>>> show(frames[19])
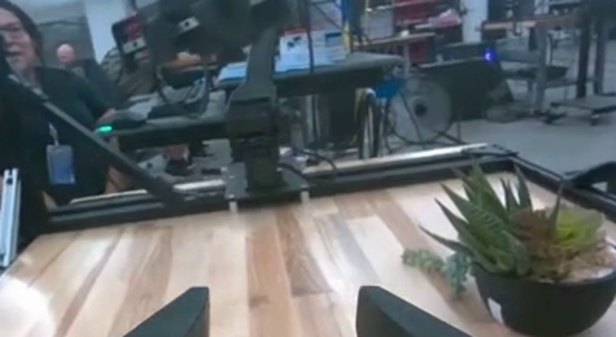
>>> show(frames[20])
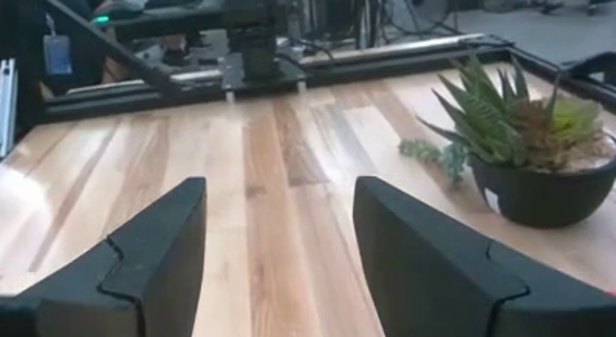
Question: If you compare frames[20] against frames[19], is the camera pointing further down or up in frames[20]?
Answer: Down.

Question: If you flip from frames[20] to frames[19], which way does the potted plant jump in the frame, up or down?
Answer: Down.

